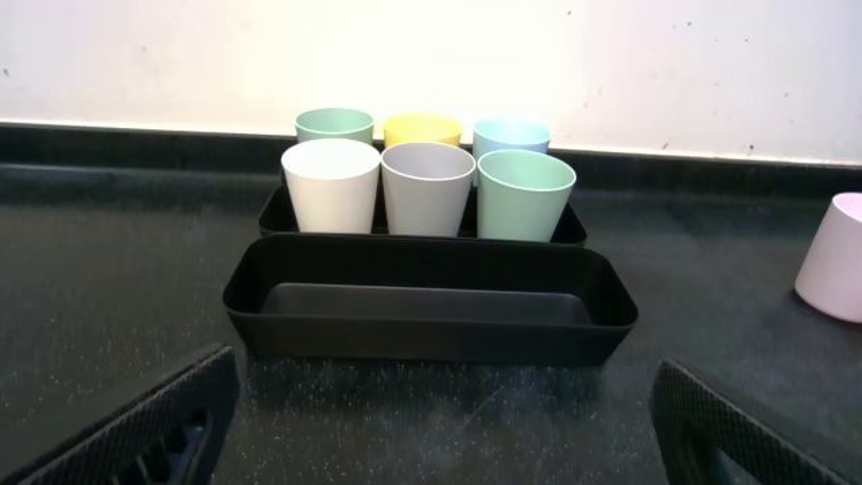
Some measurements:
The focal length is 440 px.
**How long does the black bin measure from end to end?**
27 cm.

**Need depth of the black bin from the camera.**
27 cm.

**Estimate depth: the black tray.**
38 cm.

